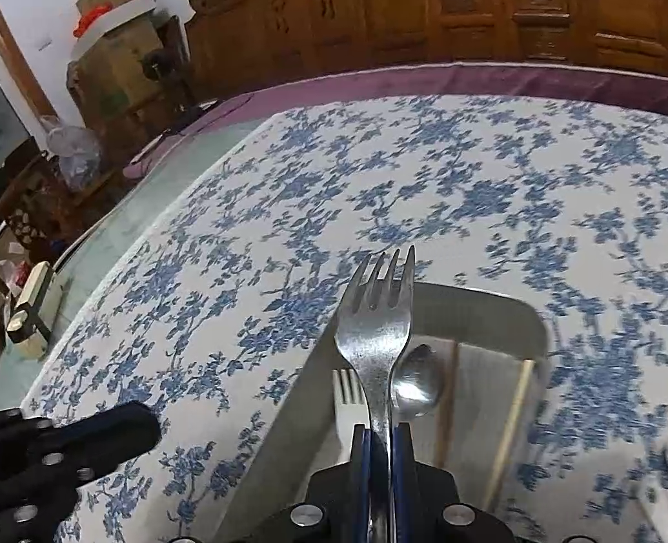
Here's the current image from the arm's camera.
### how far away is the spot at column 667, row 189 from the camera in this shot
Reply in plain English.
Somewhere near 11.2 inches.

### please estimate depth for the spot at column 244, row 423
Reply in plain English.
I'd estimate 10.5 inches.

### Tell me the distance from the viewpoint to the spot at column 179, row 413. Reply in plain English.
Close to 11.7 inches.

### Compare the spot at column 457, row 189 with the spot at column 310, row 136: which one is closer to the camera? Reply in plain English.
The spot at column 457, row 189 is the nearer one.

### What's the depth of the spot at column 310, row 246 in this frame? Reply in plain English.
Close to 15.2 inches.

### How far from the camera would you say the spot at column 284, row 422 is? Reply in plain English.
Close to 8.0 inches.

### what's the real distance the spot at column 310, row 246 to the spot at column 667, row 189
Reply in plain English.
The distance is about 14.4 inches.

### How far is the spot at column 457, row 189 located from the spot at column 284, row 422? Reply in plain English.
It comes to 11.0 inches.

